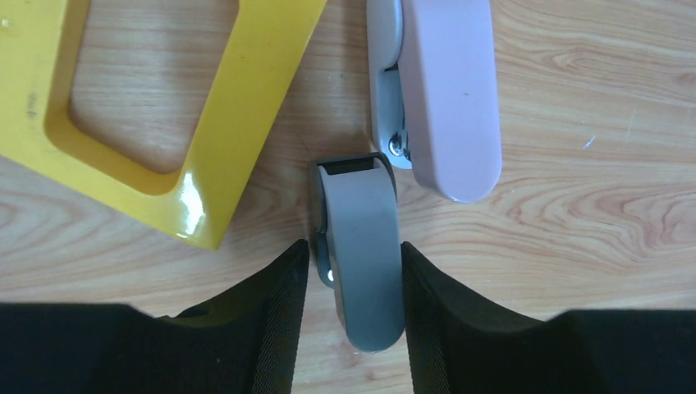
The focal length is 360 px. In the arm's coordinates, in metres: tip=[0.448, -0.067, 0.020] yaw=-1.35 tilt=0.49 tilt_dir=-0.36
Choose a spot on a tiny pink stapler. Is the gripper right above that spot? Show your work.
Tiny pink stapler: pixel (433, 85)
Spot straight below the gripper: (352, 244)
Offset right in the picture ≈ 0.011 m
Offset up in the picture ≈ 0.069 m
Picture right, in the arm's axes = (cos(yaw), sin(yaw)) = (cos(-1.35), sin(-1.35)) = (0.219, -0.976)
Picture up, in the arm's axes = (-sin(yaw), cos(yaw)) = (0.976, 0.219)
Move = offset right * picture right + offset up * picture up = 0.011 * (0.219, -0.976) + 0.069 * (0.976, 0.219) = (0.070, 0.004) m
Goal = tip + move = (0.448, -0.067) + (0.070, 0.004) = (0.518, -0.063) m
Length of the move = sqrt(0.070^2 + 0.004^2) = 0.070 m
Lined up (within 0.02 m)? 0.070 >= 0.02, so no
